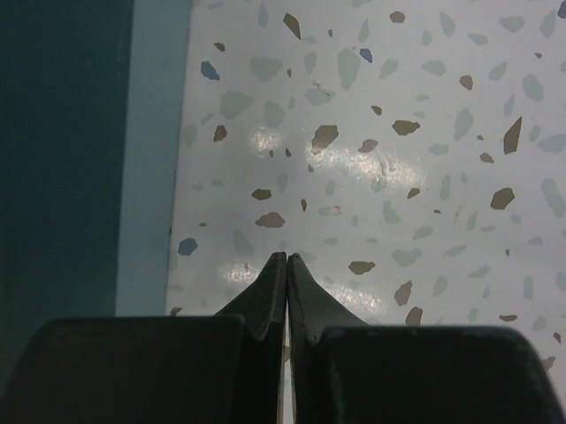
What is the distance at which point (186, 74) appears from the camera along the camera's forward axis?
0.240m

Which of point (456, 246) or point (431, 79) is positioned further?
point (456, 246)

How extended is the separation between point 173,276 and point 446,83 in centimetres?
24.3

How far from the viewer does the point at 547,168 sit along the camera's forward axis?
253 millimetres

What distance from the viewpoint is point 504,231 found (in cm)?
26.1

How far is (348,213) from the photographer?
25.7 cm

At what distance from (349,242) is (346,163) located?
0.192ft

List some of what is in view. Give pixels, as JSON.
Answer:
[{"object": "box", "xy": [62, 150]}]

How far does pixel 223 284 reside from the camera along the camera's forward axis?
10.46 inches

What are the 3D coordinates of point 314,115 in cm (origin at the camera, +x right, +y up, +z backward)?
(1.7, 7.2, -24.5)

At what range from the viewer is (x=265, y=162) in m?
0.251

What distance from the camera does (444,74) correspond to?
0.792 feet

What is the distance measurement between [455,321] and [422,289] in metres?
0.039

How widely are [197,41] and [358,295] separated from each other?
0.217m

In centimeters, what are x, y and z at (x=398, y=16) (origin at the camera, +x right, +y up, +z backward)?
(7.4, 13.7, -23.5)

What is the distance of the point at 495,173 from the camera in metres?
0.253
